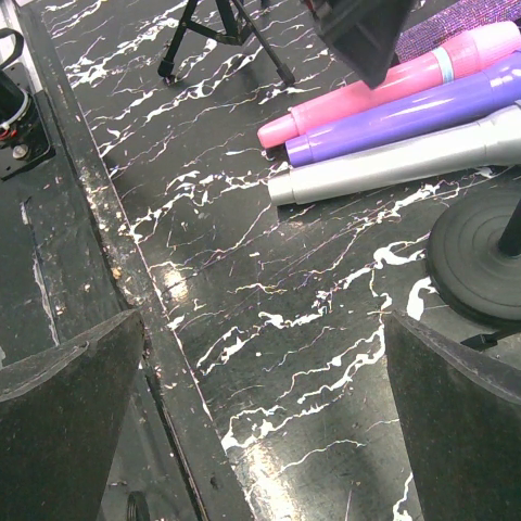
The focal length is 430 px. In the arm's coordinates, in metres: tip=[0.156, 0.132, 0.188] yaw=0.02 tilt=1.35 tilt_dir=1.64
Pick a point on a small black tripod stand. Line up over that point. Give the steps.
Small black tripod stand: pixel (239, 27)
Spot straight below the gripper: (320, 404)
Gap right in the picture ≈ -0.063 m
Gap up in the picture ≈ 0.400 m
Picture right, in the arm's axes = (cos(yaw), sin(yaw)) = (cos(0.02), sin(0.02)) = (1.000, 0.020)
Picture up, in the arm's axes = (-sin(yaw), cos(yaw)) = (-0.020, 1.000)
Move = gap right · picture right + gap up · picture up = -0.063 · (1.000, 0.020) + 0.400 · (-0.020, 1.000) = (-0.071, 0.399) m
Target = tip + move = (0.156, 0.132) + (-0.071, 0.399) = (0.085, 0.531) m
Length of the move = √((-0.071)² + 0.399²) = 0.405 m
Lined up already (within 0.02 m)? 0.405 ≥ 0.02, so no
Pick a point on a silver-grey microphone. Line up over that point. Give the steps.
Silver-grey microphone: pixel (505, 140)
Spot straight below the gripper: (320, 404)
Gap right in the picture ≈ 0.154 m
Gap up in the picture ≈ 0.177 m
Picture right, in the arm's axes = (cos(yaw), sin(yaw)) = (cos(0.02), sin(0.02)) = (1.000, 0.020)
Picture up, in the arm's axes = (-sin(yaw), cos(yaw)) = (-0.020, 1.000)
Move = gap right · picture right + gap up · picture up = 0.154 · (1.000, 0.020) + 0.177 · (-0.020, 1.000) = (0.150, 0.180) m
Target = tip + move = (0.156, 0.132) + (0.150, 0.180) = (0.306, 0.312) m
Length of the move = √(0.150² + 0.180²) = 0.234 m
Lined up already (within 0.02 m)? 0.234 ≥ 0.02, so no
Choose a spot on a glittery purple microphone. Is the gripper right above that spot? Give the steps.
Glittery purple microphone: pixel (466, 15)
Spot straight below the gripper: (320, 404)
Gap right in the picture ≈ 0.157 m
Gap up in the picture ≈ 0.325 m
Picture right, in the arm's axes = (cos(yaw), sin(yaw)) = (cos(0.02), sin(0.02)) = (1.000, 0.020)
Picture up, in the arm's axes = (-sin(yaw), cos(yaw)) = (-0.020, 1.000)
Move = gap right · picture right + gap up · picture up = 0.157 · (1.000, 0.020) + 0.325 · (-0.020, 1.000) = (0.150, 0.328) m
Target = tip + move = (0.156, 0.132) + (0.150, 0.328) = (0.306, 0.460) m
Length of the move = √(0.150² + 0.328²) = 0.361 m
Lined up (within 0.02 m)? 0.361 ≥ 0.02, so no
